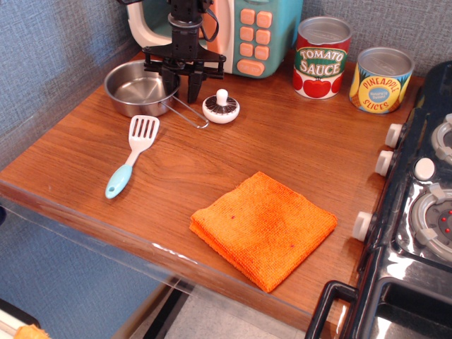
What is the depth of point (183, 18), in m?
0.484
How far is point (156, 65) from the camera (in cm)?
53.3
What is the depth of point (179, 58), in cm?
51.6
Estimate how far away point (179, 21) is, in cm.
48.5
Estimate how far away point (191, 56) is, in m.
0.516
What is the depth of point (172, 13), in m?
0.484
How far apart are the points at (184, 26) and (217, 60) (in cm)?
6.2
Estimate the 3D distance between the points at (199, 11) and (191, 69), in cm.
7.4
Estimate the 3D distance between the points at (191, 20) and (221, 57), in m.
0.064
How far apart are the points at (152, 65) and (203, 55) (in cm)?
6.5
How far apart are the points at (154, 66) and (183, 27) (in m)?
0.073
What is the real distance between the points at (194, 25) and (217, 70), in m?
0.069
